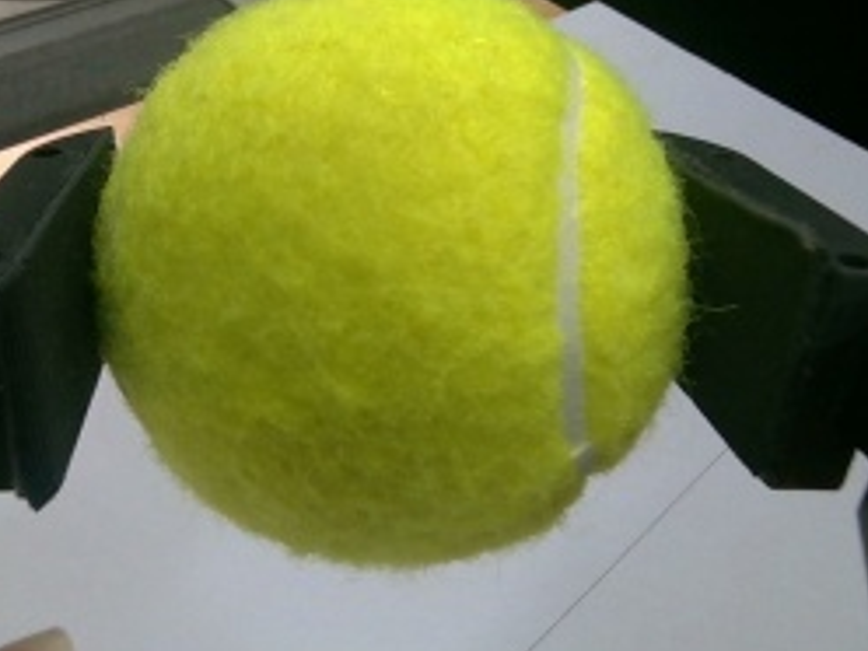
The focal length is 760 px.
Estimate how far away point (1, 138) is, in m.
1.500
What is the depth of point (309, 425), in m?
0.076
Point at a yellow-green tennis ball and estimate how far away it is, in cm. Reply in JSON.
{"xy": [393, 239], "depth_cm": 7.2}
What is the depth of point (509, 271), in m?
0.072
